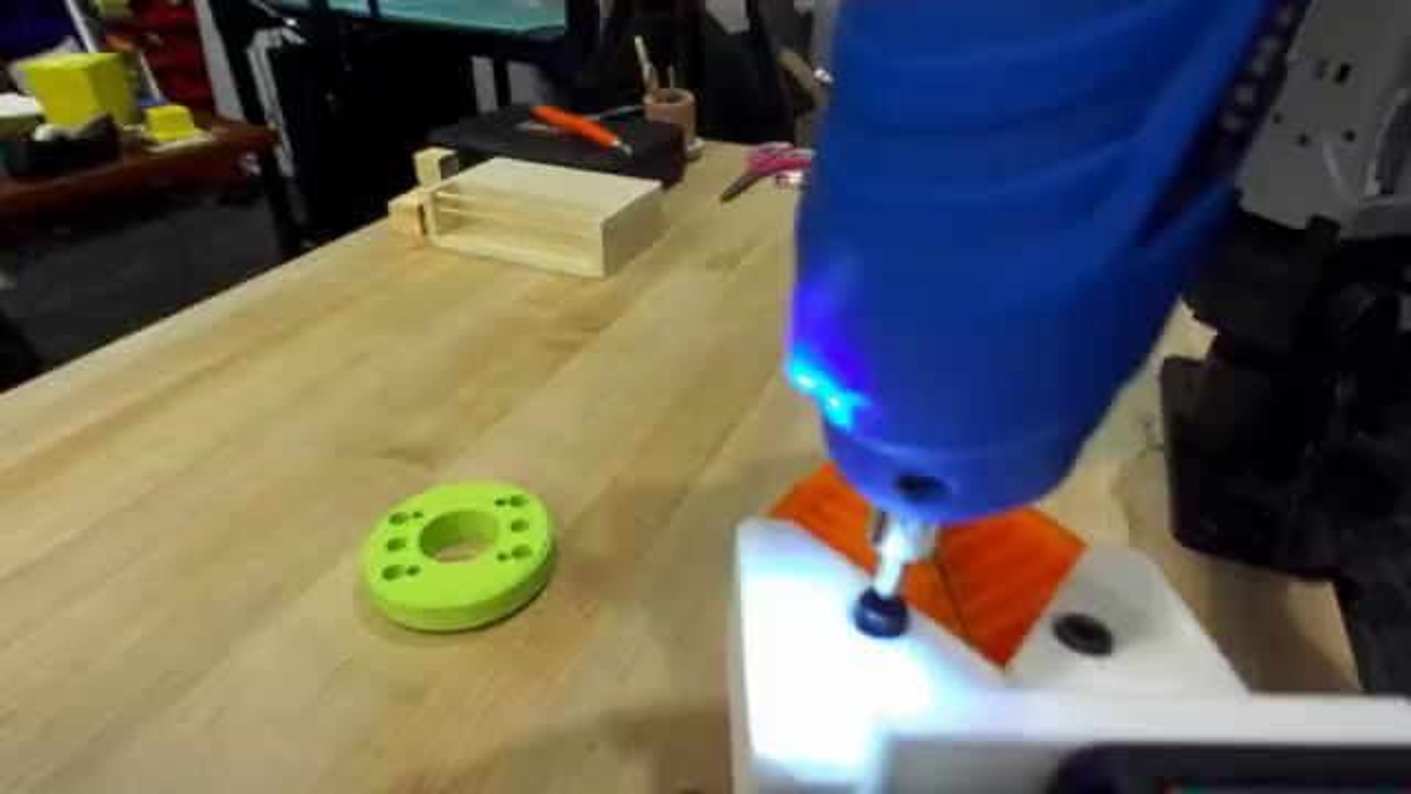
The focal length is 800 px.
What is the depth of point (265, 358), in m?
0.567
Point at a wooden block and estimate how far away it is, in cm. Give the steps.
Position in the image: (525, 212)
Opposite edges: (430, 200), (659, 234)
Size in the image = sqrt((659 - 430)^2 + (234 - 200)^2) = 232 px
Real size ≈ 21.1 cm
Depth = focal length * real size / size in the image = 800 * 21.1 / 232 = 72.8 cm
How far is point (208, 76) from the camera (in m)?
3.422
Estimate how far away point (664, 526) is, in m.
0.422
